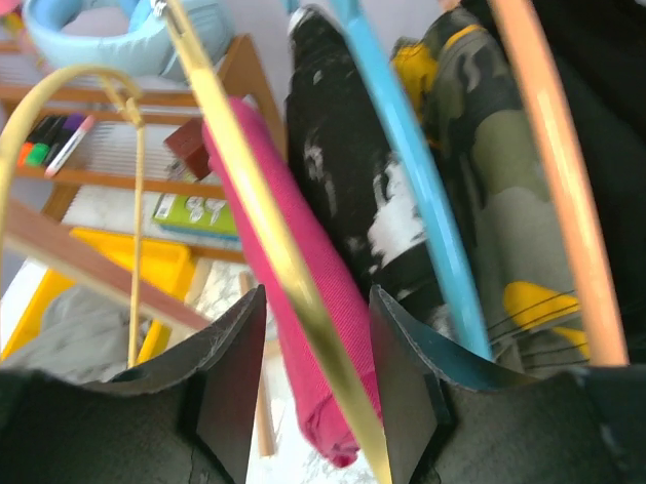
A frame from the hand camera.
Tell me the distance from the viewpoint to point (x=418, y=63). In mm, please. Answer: ~312 mm.
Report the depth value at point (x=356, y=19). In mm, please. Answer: ~173 mm.
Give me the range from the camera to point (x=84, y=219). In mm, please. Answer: ~792 mm.
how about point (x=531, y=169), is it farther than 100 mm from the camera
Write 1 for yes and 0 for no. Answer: 1
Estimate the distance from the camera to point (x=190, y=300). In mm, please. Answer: ~667 mm.
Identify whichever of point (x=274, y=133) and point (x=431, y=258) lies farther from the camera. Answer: Point (x=274, y=133).
